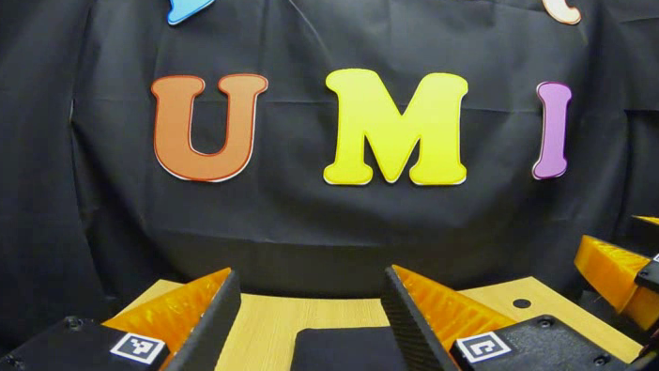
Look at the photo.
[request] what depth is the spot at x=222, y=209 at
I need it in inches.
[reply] 27 in.
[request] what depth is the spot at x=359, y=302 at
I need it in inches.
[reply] 29 in.
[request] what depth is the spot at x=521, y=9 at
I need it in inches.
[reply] 24 in.
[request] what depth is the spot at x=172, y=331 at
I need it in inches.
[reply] 3 in.
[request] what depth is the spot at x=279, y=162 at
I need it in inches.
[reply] 27 in.
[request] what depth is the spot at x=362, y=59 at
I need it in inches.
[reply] 26 in.
